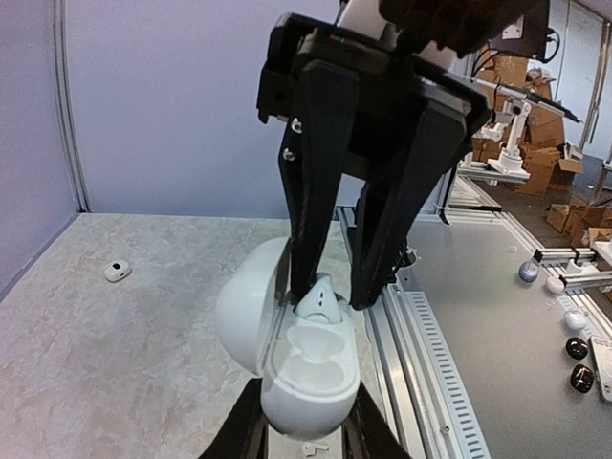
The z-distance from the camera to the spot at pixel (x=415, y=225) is 0.801 m.
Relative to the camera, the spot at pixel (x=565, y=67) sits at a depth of 3.128 m.
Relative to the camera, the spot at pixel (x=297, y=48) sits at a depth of 0.122 m.
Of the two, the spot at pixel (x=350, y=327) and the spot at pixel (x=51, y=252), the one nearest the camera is the spot at pixel (x=350, y=327).
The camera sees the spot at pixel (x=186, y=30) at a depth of 0.614 m.
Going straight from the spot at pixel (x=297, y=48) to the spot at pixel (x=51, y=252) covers 0.760 m.
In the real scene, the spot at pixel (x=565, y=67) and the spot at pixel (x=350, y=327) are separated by 5.221 m, point to point.
